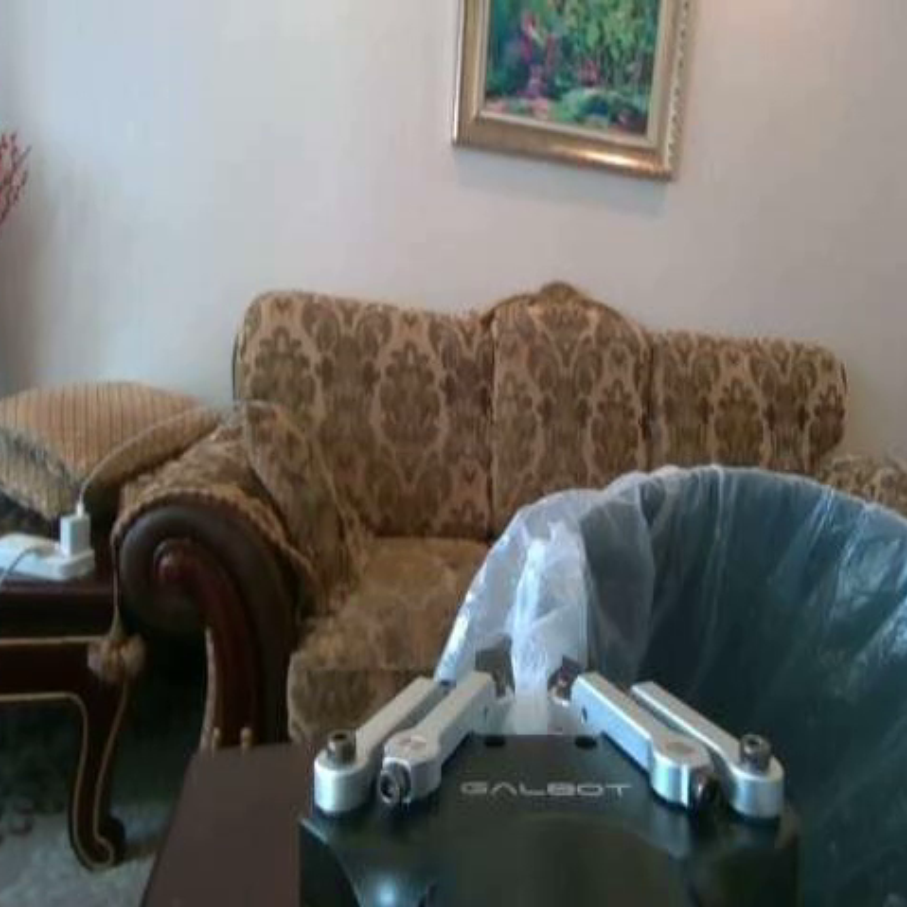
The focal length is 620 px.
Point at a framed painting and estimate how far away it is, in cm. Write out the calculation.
Pixel: (565, 80)
Edges: (459, 74), (680, 90)
Span in pixels = sqrt((680 - 459)^2 + (90 - 74)^2) = 222 px
Real span ≈ 79.6 cm
Depth = focal length * real span / span in pixels = 620 * 79.6 / 222 = 222.3 cm
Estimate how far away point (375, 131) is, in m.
2.033
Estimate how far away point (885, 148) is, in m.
2.443
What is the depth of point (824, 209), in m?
2.423
